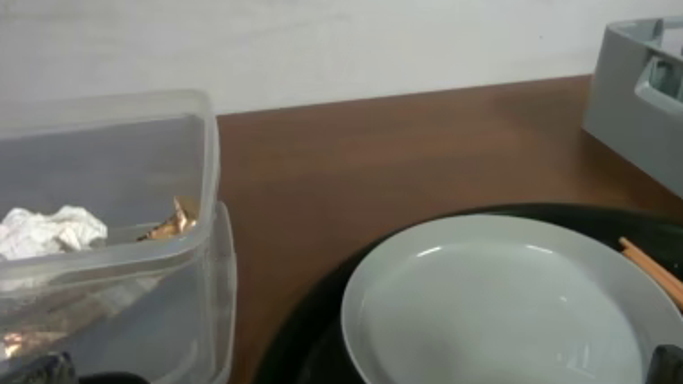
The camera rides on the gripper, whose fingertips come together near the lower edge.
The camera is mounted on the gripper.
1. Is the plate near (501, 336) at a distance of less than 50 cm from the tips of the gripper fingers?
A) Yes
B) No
A) Yes
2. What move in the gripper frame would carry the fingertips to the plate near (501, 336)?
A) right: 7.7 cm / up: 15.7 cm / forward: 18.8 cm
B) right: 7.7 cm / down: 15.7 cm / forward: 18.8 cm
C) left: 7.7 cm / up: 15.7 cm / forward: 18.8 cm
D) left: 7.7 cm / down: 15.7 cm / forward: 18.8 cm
B) right: 7.7 cm / down: 15.7 cm / forward: 18.8 cm
